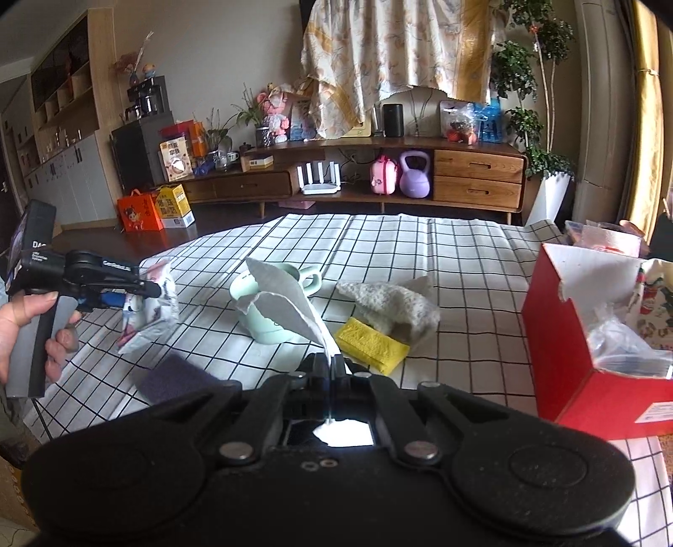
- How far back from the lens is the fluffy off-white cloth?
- ~369 mm
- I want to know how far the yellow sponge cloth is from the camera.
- ~336 mm
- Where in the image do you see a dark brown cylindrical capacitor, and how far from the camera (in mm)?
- I don't see any dark brown cylindrical capacitor in this image.
